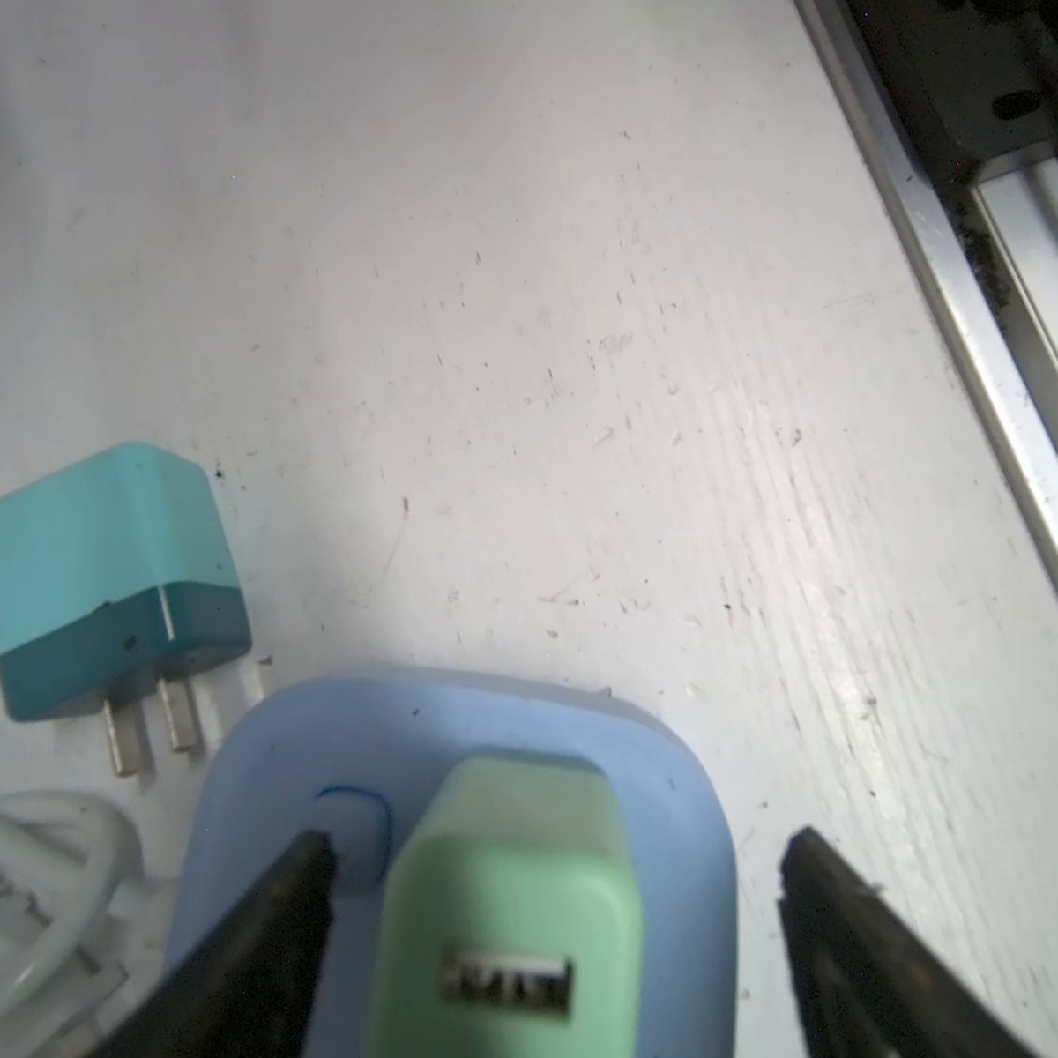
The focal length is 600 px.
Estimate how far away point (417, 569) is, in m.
0.140
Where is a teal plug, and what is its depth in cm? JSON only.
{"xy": [113, 585], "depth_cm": 11.9}
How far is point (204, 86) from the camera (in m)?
0.169
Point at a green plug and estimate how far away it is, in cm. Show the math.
Pixel: (513, 916)
Endpoints: (384, 903), (641, 920)
Apparent size = sqrt((641 - 384)**2 + (920 - 903)**2) = 258 px
Physical size ~ 2.5 cm
Distance = focal length * physical size / apparent size = 600 * 2.5 / 258 = 5.8 cm
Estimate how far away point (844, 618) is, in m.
0.133
